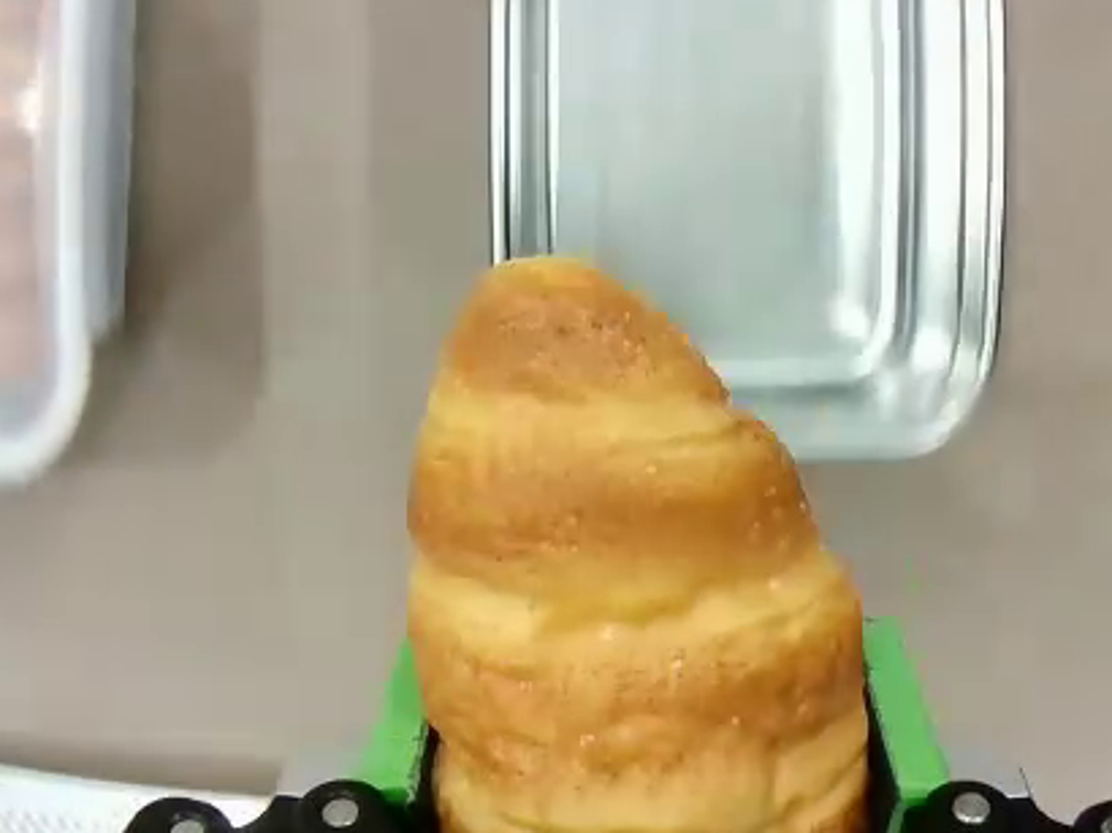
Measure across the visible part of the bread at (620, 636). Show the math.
Actual size ≈ 5.2 cm
Endpoints: (414, 647), (864, 624)
Apparent size = sqrt((864 - 414)^2 + (647 - 624)^2) = 451 px
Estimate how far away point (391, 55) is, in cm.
26.9
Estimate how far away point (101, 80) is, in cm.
21.5
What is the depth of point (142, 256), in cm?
27.2
